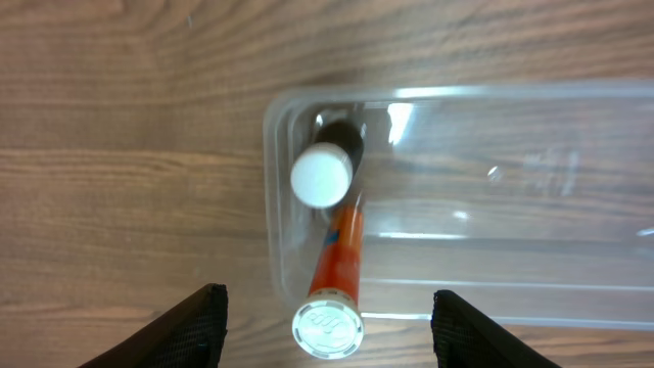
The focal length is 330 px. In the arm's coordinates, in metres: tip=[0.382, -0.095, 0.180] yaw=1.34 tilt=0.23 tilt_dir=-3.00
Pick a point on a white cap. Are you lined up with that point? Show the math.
White cap: pixel (321, 174)
Where the gripper would land: (346, 171)
Gap right in the image ≈ -0.009 m
Gap up in the image ≈ 0.021 m
Image right, in the arm's axes = (cos(yaw), sin(yaw)) = (cos(1.34), sin(1.34)) = (0.229, 0.973)
Image up, in the arm's axes = (-sin(yaw), cos(yaw)) = (-0.973, 0.229)
Move = gap right × image right + gap up × image up = -0.009 × (0.229, 0.973) + 0.021 × (-0.973, 0.229) = (-0.022, -0.004) m
New position = tip + move = (0.382, -0.095) + (-0.022, -0.004) = (0.360, -0.099) m
Length of the move = √((-0.022)² + (-0.004)²) = 0.022 m
Lined up (within 0.02 m)? 0.022 ≥ 0.02, so no
